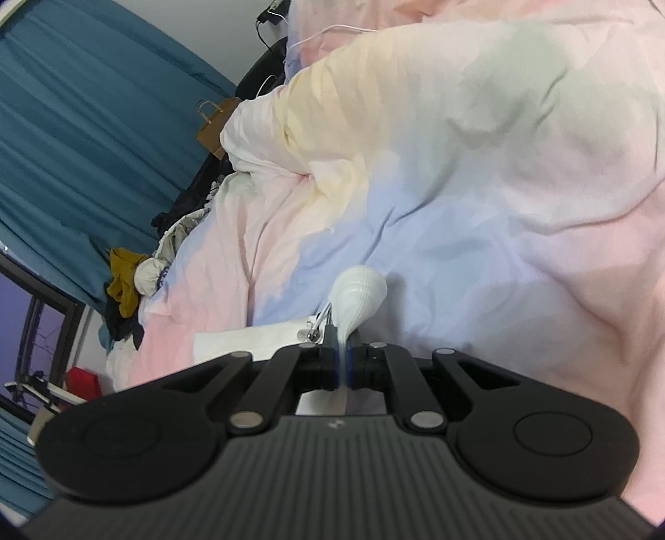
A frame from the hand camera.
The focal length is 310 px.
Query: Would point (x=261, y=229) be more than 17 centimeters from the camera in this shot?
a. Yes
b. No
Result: a
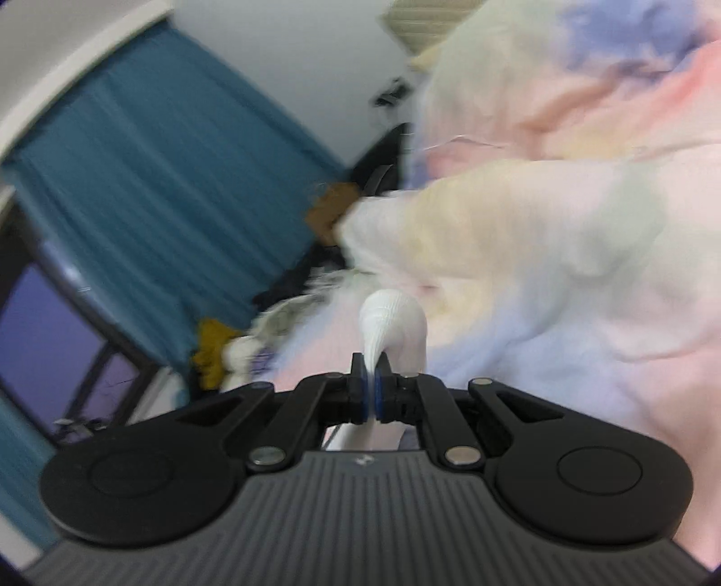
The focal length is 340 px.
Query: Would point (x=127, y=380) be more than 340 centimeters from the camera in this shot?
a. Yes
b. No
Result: b
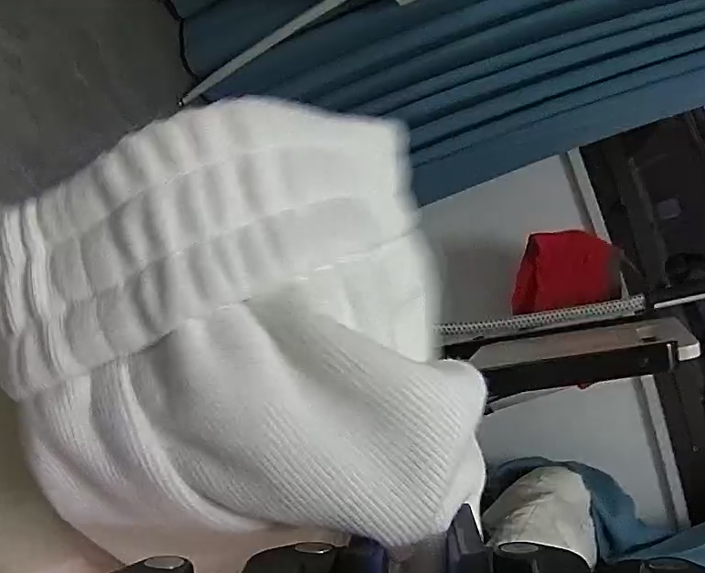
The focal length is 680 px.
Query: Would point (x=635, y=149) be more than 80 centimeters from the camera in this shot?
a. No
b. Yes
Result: b
